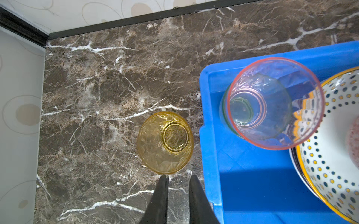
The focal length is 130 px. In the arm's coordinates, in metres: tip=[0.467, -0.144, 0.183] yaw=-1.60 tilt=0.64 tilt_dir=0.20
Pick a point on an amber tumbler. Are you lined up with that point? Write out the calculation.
Amber tumbler: pixel (165, 142)
Spot straight below the gripper: (190, 151)
Gap right in the picture ~ -0.053 m
Gap up in the picture ~ 0.017 m
Picture right, in the arm's axes = (cos(yaw), sin(yaw)) = (cos(-1.60), sin(-1.60)) = (-0.029, -1.000)
Picture up, in the arm's axes = (-sin(yaw), cos(yaw)) = (1.000, -0.029)
Move = gap right * picture right + gap up * picture up = -0.053 * (-0.029, -1.000) + 0.017 * (1.000, -0.029) = (0.019, 0.053) m
New position = tip + move = (0.467, -0.144) + (0.019, 0.053) = (0.486, -0.091) m
Length of the move = sqrt(0.019**2 + 0.053**2) = 0.056 m
Lined up (within 0.02 m)? 0.056 >= 0.02, so no
